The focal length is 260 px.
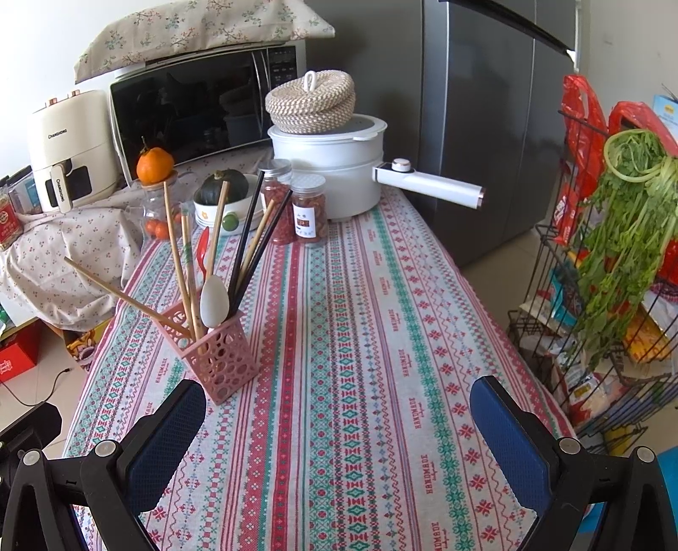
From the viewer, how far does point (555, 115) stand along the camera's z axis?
0.870 meters

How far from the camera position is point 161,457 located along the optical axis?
0.071 m

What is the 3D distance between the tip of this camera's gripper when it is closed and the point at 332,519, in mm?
195

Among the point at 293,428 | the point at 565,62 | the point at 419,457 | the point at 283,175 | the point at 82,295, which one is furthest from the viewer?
the point at 565,62

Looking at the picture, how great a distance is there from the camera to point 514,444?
0.072 metres

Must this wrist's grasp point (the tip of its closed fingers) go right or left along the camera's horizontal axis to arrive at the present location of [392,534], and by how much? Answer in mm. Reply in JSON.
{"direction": "right", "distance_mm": 44}

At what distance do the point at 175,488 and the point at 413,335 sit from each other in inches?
13.40

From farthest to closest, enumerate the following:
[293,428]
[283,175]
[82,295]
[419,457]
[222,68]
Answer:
[82,295], [222,68], [283,175], [293,428], [419,457]

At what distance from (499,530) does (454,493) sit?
63 mm

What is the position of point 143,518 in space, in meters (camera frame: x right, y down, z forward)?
(-0.198, 0.235, 0.200)

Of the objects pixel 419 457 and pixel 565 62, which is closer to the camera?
pixel 419 457

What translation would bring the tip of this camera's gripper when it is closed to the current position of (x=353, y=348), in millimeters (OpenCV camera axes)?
(15, 43, 256)

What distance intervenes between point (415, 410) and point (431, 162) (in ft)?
1.860

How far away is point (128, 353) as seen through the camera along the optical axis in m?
0.375

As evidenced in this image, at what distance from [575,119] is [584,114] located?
0.080 ft

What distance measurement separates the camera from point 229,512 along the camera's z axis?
0.222 metres

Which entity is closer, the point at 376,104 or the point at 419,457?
the point at 419,457

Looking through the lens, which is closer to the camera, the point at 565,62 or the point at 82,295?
the point at 82,295

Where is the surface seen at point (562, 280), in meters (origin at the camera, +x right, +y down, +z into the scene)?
(0.315, -0.006, 0.364)

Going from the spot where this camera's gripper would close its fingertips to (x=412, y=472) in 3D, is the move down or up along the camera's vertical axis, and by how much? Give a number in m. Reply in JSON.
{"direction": "down", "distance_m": 0.141}

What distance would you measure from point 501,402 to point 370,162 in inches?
21.71

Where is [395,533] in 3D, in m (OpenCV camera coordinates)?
(0.048, 0.217, 0.206)

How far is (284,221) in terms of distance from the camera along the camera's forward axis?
1.777 feet

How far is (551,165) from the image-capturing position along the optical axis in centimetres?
103.8

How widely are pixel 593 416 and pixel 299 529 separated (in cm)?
36.0

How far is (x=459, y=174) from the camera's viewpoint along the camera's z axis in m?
0.705

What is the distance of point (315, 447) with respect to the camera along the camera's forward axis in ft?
0.931
